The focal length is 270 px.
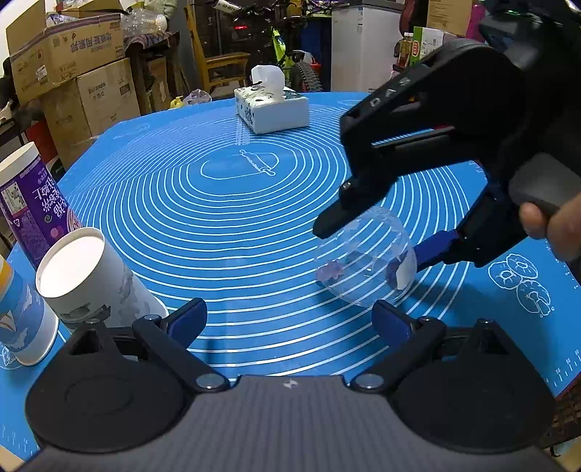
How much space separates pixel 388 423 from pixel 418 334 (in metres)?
0.04

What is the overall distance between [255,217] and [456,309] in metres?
0.18

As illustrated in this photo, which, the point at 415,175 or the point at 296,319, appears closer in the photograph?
the point at 296,319

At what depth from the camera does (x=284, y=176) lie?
292 millimetres

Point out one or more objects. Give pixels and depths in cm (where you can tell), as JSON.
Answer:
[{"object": "brown cardboard boxes", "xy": [73, 65]}, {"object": "blue ringed silicone mat", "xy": [225, 218], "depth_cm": 24.2}]

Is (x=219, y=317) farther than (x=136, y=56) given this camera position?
No

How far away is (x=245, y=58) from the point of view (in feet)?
5.36

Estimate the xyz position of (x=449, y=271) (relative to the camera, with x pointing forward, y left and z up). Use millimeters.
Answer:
(188, -125, -28)

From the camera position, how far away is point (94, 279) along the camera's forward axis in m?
0.10

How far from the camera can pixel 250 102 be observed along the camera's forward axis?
361 millimetres

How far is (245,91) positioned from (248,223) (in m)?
0.28

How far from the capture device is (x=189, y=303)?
12.7 cm

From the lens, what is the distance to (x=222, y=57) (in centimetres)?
163.4

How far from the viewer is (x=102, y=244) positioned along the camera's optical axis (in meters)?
0.11

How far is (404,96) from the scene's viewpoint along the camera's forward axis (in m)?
0.09

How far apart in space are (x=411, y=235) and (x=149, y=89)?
60.73 inches

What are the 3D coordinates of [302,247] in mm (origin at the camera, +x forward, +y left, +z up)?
(212, -9, -8)

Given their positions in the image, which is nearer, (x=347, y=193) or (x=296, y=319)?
(x=347, y=193)
